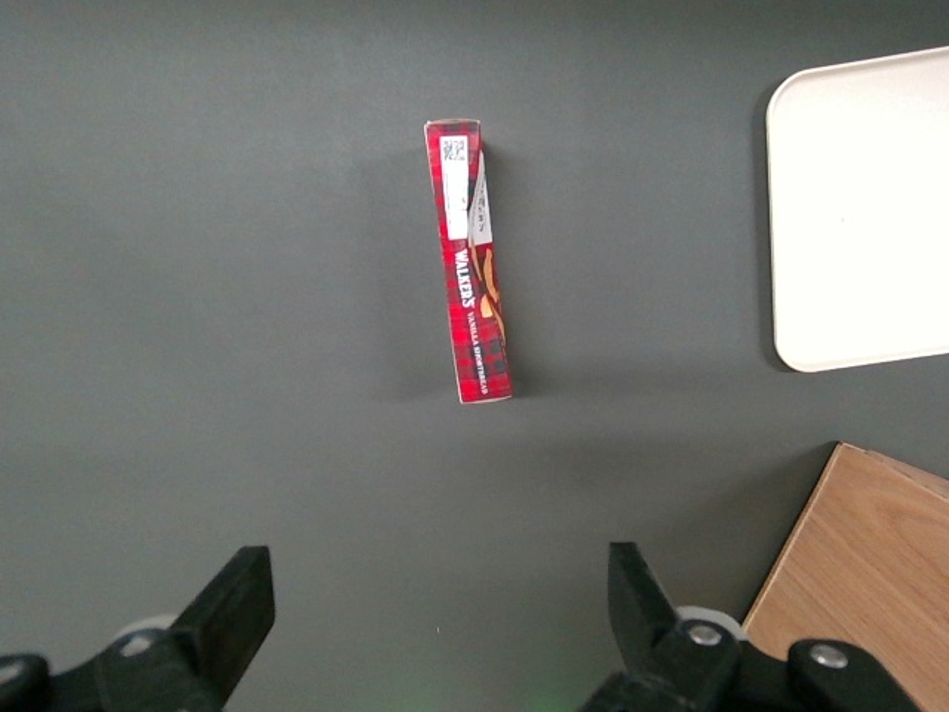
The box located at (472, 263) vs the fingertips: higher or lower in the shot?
Higher
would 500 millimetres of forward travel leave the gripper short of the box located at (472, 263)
No
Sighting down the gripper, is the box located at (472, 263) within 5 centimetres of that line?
No
